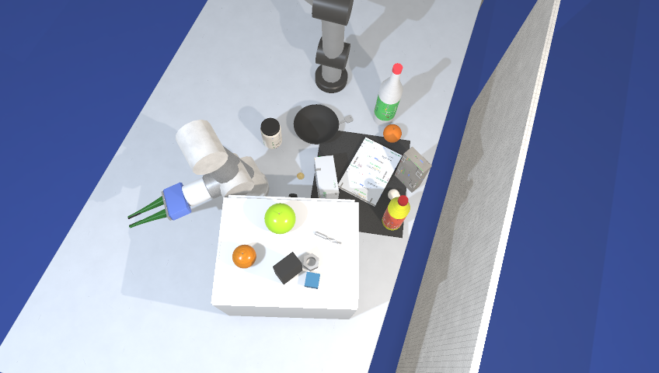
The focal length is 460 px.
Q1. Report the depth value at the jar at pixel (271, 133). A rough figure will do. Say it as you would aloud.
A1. One hundred fifty-one centimetres.

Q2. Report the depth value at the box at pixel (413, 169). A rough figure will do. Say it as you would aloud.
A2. One hundred forty-five centimetres.

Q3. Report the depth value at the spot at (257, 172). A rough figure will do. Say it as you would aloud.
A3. One hundred forty-four centimetres.

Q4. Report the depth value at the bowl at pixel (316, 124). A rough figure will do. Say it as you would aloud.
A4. One hundred sixty-five centimetres.

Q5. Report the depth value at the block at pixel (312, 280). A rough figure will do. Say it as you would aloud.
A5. One hundred seventeen centimetres.

